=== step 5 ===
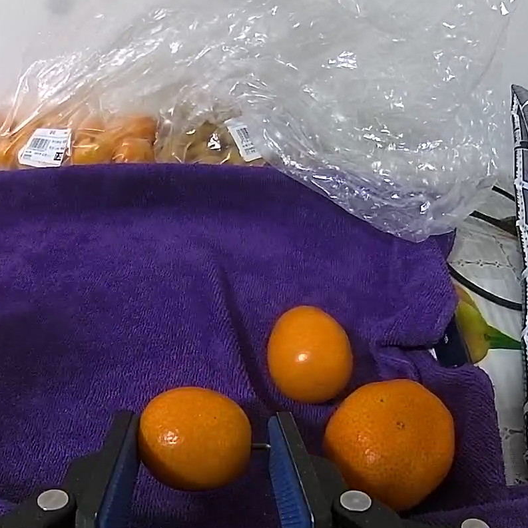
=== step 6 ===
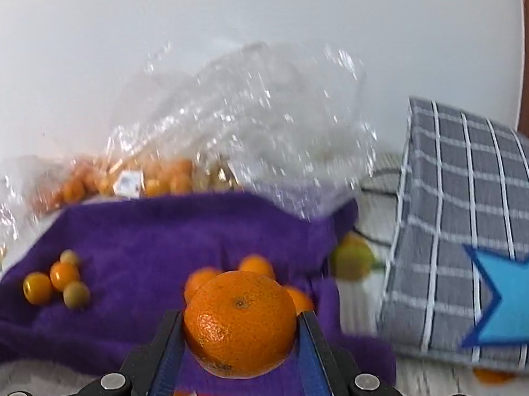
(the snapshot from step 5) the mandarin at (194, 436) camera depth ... 0.105 m
